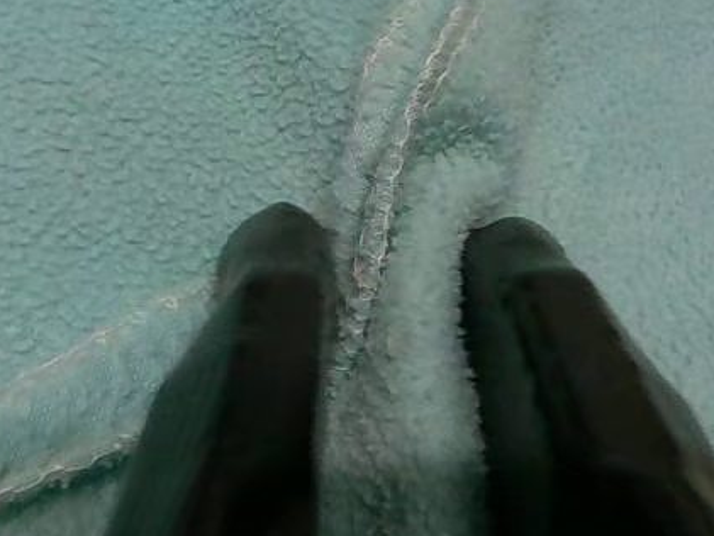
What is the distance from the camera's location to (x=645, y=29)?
0.13 meters

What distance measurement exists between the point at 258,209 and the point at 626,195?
0.203 feet

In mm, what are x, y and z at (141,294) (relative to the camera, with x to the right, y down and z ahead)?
(-30, 4, 96)

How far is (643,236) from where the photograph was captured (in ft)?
0.38

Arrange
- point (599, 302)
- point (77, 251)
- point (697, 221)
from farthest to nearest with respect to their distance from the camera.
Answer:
point (697, 221)
point (77, 251)
point (599, 302)

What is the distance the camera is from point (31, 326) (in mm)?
92

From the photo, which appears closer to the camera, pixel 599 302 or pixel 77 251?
pixel 599 302

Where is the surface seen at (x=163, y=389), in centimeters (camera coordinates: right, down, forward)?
(-1.9, 1.2, 6.7)

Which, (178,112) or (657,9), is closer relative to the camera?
(178,112)

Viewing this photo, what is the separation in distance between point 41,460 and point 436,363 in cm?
5.0

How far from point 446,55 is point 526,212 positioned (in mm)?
29

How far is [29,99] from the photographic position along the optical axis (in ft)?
0.33

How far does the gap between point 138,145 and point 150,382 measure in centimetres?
3.7

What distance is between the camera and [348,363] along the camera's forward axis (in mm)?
89

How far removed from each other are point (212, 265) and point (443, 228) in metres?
0.03

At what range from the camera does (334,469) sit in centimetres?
8.2

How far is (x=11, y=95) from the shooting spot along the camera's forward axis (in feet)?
0.33

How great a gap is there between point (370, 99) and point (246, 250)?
3.6 cm

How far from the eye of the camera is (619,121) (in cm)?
12.1

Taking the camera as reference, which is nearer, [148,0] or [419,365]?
[419,365]

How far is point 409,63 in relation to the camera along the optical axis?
0.362 ft

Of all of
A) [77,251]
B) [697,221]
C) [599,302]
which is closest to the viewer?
[599,302]

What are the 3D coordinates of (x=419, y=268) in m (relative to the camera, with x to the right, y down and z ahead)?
(0.009, 0.000, 0.095)
